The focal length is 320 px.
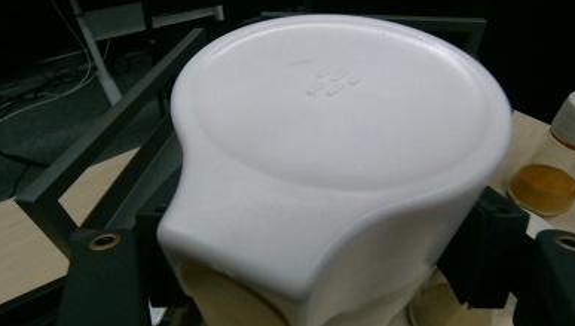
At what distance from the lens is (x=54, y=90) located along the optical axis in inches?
84.08

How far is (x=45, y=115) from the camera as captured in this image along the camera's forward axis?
1.91m

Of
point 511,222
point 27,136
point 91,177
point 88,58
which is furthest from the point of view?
point 88,58

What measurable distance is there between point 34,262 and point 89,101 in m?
2.02

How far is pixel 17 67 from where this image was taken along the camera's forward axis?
208.3 centimetres

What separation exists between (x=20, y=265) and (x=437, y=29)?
0.50 meters

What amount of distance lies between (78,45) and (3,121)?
0.74 m

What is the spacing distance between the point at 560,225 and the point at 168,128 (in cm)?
41.0

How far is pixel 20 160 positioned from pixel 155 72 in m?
1.80

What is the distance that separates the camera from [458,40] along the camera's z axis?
1.129 ft

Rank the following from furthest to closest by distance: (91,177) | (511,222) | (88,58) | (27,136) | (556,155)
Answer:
(88,58) > (27,136) > (91,177) > (556,155) > (511,222)

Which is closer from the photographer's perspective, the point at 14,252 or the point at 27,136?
the point at 14,252

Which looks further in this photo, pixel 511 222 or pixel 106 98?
pixel 106 98

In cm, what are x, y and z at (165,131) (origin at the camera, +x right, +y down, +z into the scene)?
(-10.5, -2.7, 27.7)

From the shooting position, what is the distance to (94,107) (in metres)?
1.98

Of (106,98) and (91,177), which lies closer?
(91,177)

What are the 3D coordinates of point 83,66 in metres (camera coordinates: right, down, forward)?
(-1.454, -0.691, 2.290)

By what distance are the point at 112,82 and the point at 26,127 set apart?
535 millimetres

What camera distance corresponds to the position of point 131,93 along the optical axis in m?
0.24

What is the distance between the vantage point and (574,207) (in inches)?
14.09

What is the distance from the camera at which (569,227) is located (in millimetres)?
338

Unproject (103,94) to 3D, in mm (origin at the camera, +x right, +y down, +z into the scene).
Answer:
(-1207, -449, 2105)

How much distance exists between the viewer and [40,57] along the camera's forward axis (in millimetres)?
2152
